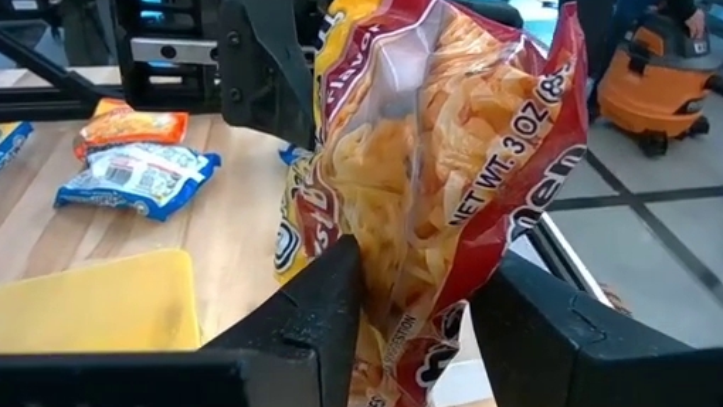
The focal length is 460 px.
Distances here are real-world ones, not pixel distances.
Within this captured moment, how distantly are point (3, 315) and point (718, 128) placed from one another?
9.990 feet

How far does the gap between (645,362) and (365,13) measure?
0.287 ft

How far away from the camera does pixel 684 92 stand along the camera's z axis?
209.9 centimetres

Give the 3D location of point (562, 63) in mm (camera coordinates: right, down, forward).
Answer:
(33, -23, 73)

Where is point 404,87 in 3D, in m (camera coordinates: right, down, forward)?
(0.009, -0.023, 0.091)

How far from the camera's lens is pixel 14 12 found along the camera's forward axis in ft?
5.116

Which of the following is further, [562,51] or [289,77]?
[289,77]

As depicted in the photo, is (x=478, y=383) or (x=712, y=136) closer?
(x=478, y=383)

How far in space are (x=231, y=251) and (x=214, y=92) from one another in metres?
0.273

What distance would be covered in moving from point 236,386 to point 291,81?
141mm

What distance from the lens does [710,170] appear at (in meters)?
2.072

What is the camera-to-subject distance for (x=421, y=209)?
8.6 centimetres

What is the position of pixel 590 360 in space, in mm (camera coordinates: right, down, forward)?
(31, 21, 61)

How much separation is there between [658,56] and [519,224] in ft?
8.276

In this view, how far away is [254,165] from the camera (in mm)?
601

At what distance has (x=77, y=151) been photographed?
57.3 cm

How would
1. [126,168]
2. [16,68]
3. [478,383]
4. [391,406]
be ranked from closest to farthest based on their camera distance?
[391,406], [478,383], [126,168], [16,68]

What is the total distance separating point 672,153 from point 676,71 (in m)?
0.402

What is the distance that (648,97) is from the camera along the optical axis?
2.183 metres

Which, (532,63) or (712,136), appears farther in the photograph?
(712,136)

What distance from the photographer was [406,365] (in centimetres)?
10.1

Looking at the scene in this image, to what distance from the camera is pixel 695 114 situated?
7.162 ft

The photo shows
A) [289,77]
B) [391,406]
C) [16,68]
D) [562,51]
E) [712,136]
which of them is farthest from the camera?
[712,136]
